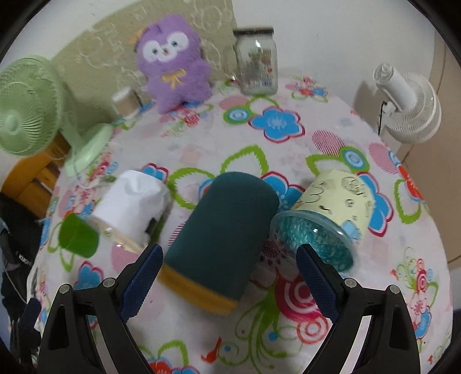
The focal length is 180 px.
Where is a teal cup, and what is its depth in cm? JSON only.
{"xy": [222, 236], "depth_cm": 11.8}
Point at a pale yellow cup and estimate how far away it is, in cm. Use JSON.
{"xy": [331, 207], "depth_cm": 9.8}
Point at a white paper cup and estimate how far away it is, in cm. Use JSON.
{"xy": [132, 204], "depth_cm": 14.2}
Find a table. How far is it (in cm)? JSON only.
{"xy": [288, 161], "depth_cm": 20.9}
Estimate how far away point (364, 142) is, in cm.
20.9
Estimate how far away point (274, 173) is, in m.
0.20
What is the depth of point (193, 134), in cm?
26.8
